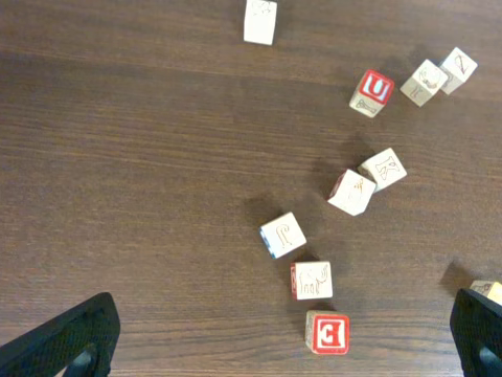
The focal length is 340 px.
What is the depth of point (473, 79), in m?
0.396
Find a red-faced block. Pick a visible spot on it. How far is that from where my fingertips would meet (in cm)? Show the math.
Where the fingertips would meet: pixel (284, 309), depth ≈ 9.5 cm
Red-faced block: pixel (326, 330), depth ≈ 28.2 cm
Ahead = object depth - fingertip depth = 28.2 - 9.5 = 18.7 cm
Right of the fingertips ≈ 3.4 cm
Down from the fingertips ≈ 8.4 cm
Distance = √(ahead² + right² + down²) = √(18.7² + 3.4² + 8.4²) = 20.8 cm
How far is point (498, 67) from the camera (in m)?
0.405
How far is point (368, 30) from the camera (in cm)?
39.1
